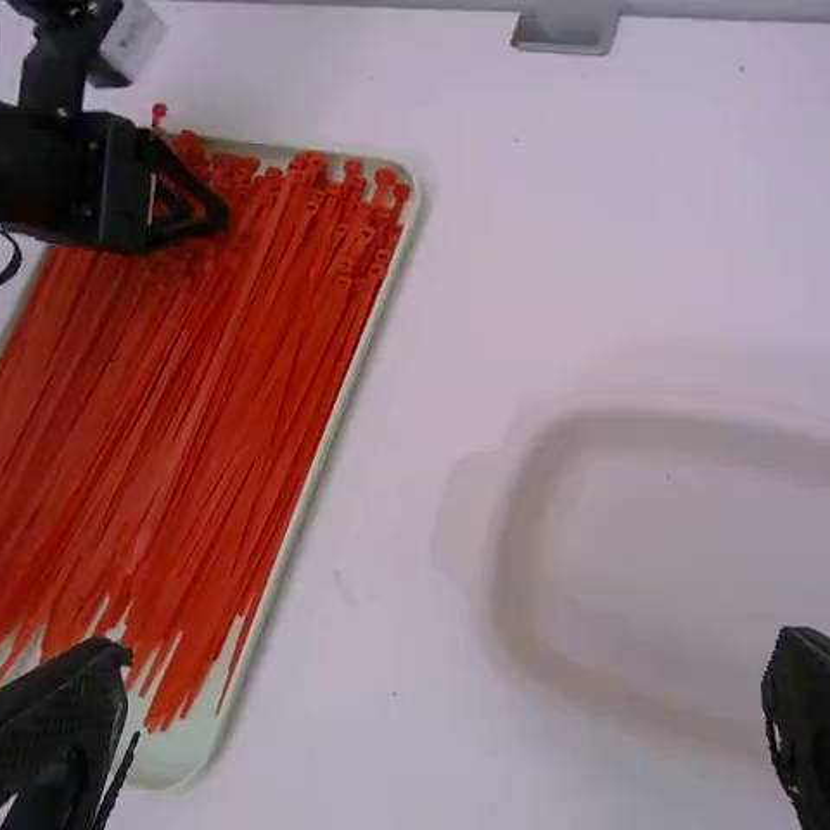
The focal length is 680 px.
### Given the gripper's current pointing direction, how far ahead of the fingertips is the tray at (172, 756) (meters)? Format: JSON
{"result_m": 0.167}

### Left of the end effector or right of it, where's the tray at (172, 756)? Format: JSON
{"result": "left"}

